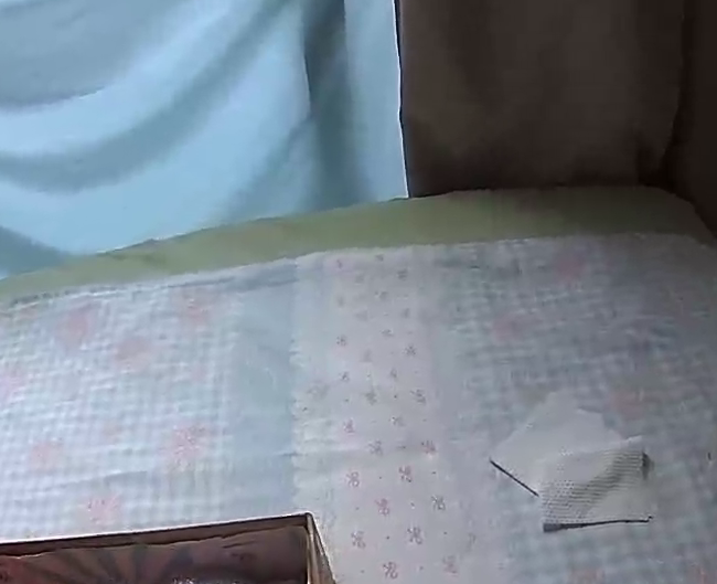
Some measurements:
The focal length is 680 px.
What's the camera's distance to the white cloth at (577, 478)?
Answer:
54.4 centimetres
What's the camera's distance to pixel (246, 199)?
Answer:
117.8 centimetres
What's the camera's distance to pixel (119, 441)?
Answer:
66.6 centimetres
What's the camera's distance to pixel (624, 240)?
Answer:
79.6 centimetres
What's the camera's distance to pixel (375, 125)?
Answer:
109.5 centimetres
What's the camera's distance to pixel (640, 165)?
Answer:
89.6 centimetres
Camera distance of pixel (138, 36)?
Answer:
98.2 centimetres
